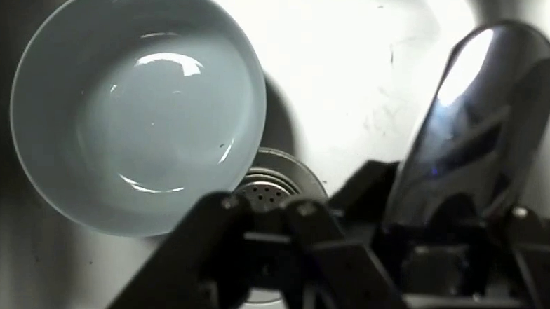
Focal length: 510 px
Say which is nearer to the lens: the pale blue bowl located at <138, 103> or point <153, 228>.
Point <153, 228>.

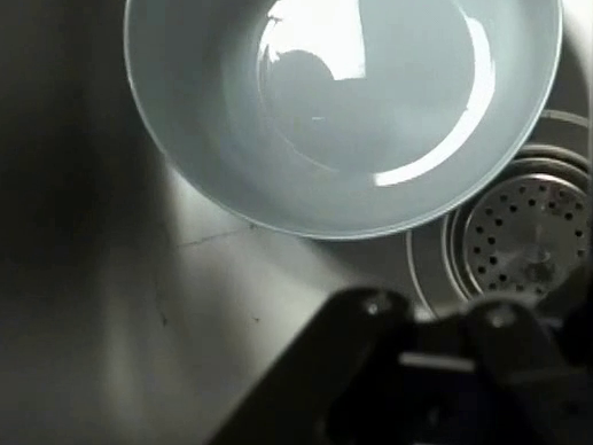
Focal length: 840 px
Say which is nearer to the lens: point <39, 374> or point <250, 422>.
Point <250, 422>.

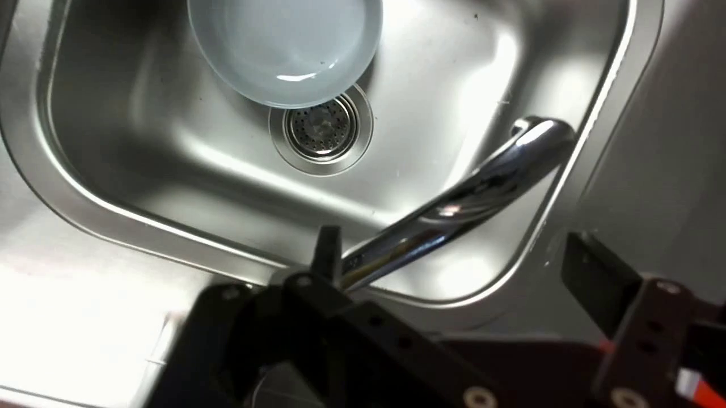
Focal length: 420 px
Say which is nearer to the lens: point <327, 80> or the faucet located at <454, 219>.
The faucet located at <454, 219>.

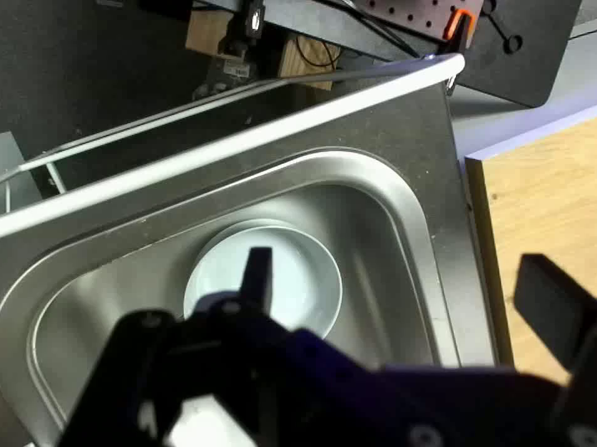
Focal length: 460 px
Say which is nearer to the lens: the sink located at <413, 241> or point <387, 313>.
The sink located at <413, 241>.

